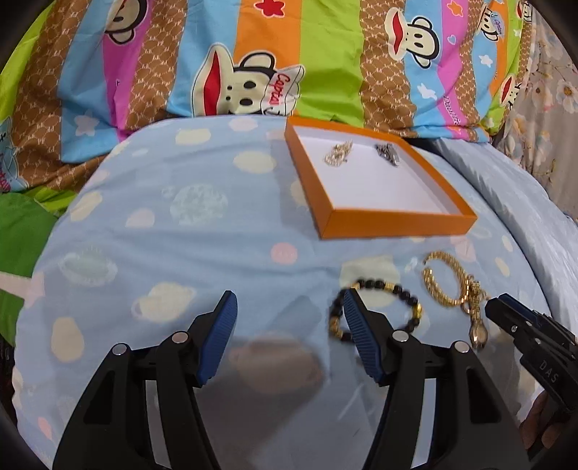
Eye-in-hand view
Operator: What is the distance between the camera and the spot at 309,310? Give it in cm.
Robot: Estimated at 14 centimeters.
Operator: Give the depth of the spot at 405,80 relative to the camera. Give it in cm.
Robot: About 39 centimeters from the camera.
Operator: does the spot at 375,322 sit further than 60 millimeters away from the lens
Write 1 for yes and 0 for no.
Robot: 1
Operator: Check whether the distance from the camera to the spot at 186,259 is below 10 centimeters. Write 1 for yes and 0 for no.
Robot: 0
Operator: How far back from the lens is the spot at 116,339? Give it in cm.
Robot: 10 centimeters or so.
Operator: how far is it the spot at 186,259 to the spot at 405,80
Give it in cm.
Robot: About 59 centimeters apart.
